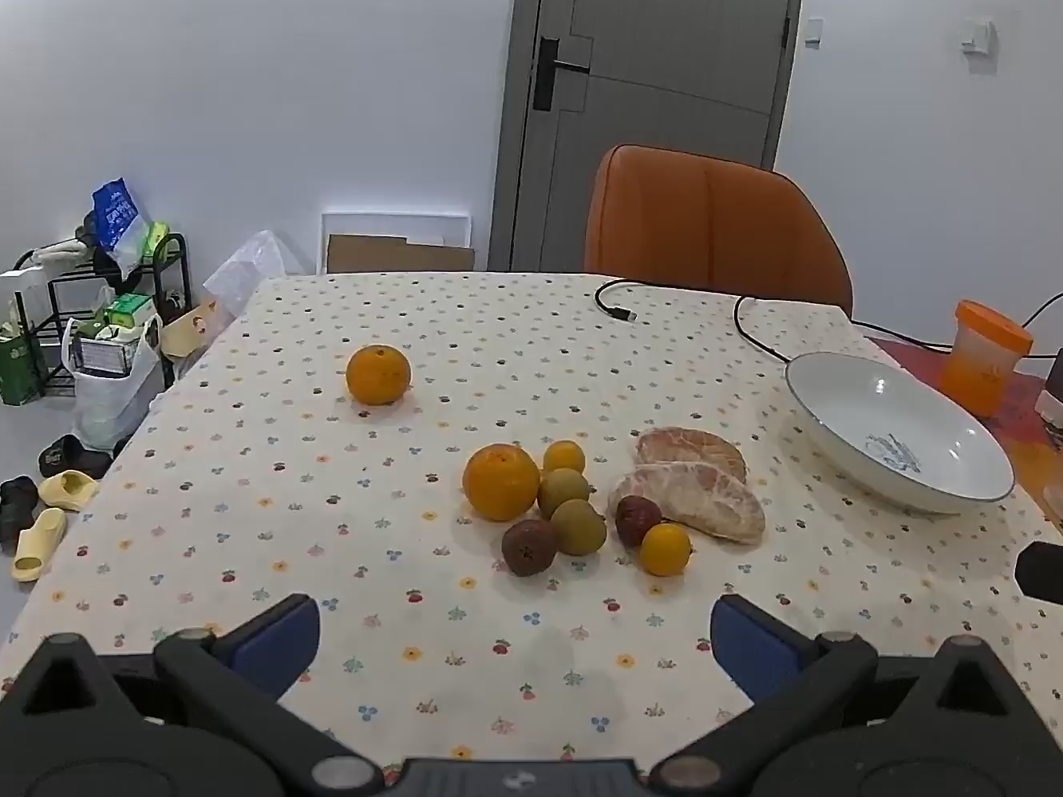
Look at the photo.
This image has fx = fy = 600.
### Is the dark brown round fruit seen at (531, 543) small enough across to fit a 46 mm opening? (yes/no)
yes

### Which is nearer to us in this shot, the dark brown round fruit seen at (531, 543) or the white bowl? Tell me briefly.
Closer: the dark brown round fruit

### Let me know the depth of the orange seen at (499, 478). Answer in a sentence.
I'd estimate 289 mm.

